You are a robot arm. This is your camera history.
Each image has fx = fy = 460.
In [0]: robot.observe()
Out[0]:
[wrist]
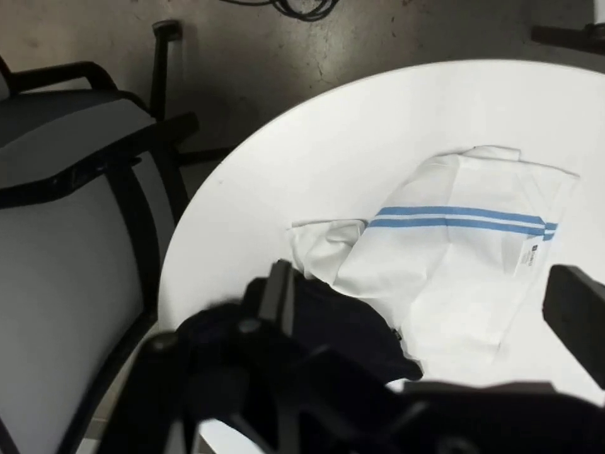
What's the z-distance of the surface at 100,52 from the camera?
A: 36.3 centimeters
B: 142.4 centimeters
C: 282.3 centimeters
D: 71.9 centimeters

B: 142.4 centimeters

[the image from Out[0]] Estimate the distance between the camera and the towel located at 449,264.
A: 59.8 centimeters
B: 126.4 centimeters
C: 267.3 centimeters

A: 59.8 centimeters

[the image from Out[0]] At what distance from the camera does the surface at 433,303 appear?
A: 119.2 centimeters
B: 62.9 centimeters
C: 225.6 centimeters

B: 62.9 centimeters

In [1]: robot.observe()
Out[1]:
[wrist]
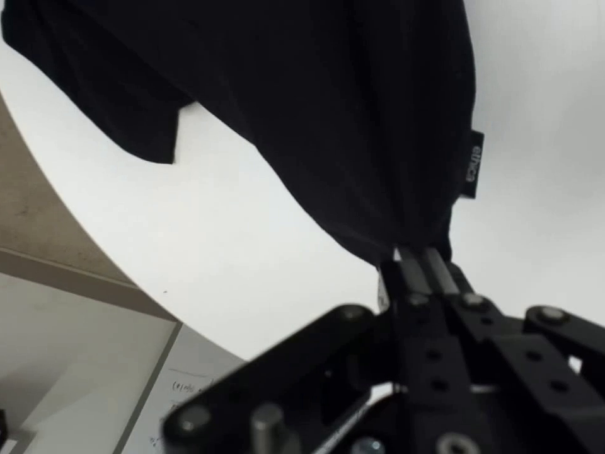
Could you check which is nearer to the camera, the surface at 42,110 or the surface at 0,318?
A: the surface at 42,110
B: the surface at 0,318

A: the surface at 42,110

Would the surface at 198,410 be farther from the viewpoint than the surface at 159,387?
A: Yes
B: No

B: No

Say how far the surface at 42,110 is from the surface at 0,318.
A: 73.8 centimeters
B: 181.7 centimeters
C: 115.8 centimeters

C: 115.8 centimeters

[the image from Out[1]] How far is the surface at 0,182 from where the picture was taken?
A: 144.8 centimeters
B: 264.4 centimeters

A: 144.8 centimeters

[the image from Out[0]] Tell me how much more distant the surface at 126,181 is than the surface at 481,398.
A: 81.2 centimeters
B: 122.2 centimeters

A: 81.2 centimeters

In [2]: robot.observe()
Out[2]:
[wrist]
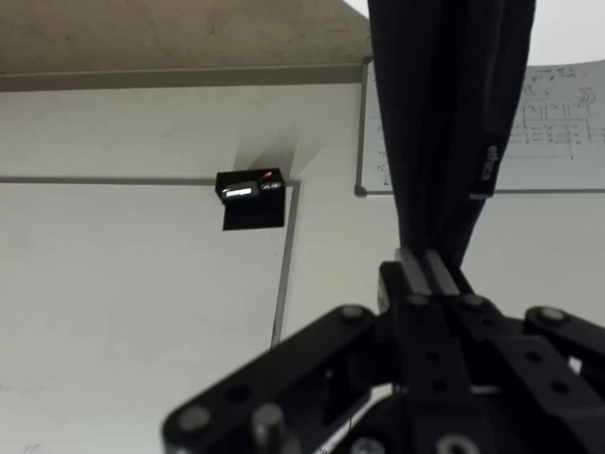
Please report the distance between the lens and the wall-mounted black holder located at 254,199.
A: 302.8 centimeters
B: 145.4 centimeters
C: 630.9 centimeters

B: 145.4 centimeters

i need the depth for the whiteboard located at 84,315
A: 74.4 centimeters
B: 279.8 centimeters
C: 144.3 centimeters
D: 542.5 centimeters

C: 144.3 centimeters

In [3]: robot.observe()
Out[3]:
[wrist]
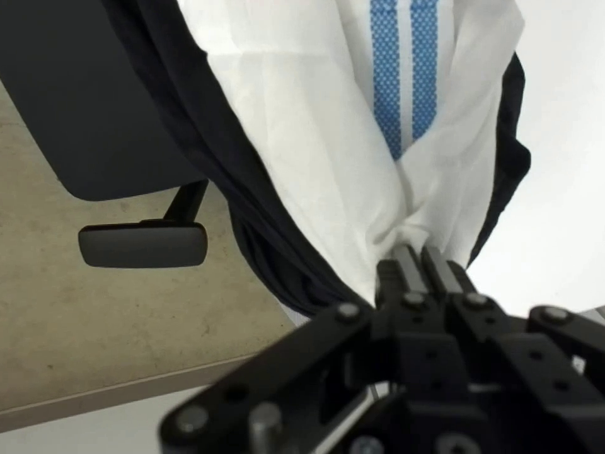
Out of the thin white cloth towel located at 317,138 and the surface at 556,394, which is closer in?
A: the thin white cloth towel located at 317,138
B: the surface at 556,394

B: the surface at 556,394

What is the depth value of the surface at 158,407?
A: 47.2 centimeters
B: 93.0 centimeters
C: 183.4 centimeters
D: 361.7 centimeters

C: 183.4 centimeters

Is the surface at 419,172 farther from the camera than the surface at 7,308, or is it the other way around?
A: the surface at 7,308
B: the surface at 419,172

A: the surface at 7,308

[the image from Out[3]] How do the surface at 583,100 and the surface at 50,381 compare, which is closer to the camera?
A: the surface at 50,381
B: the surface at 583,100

B: the surface at 583,100

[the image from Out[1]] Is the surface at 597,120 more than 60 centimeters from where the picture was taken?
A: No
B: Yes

A: No

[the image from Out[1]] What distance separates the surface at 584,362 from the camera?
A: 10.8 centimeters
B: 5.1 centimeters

A: 10.8 centimeters

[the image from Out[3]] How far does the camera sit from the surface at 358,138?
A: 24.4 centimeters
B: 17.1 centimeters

B: 17.1 centimeters

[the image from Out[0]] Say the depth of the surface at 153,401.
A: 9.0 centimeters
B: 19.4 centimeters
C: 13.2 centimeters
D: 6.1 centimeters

A: 9.0 centimeters

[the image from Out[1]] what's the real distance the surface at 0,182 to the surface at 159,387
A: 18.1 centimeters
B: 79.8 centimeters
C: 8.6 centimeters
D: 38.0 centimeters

B: 79.8 centimeters

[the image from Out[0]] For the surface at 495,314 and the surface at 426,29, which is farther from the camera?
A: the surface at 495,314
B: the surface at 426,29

B: the surface at 426,29

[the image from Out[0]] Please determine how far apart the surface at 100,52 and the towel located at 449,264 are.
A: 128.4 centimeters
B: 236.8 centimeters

A: 128.4 centimeters

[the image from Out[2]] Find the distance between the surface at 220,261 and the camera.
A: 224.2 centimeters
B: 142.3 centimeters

B: 142.3 centimeters

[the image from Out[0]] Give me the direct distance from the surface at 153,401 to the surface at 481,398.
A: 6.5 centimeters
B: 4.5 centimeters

A: 6.5 centimeters

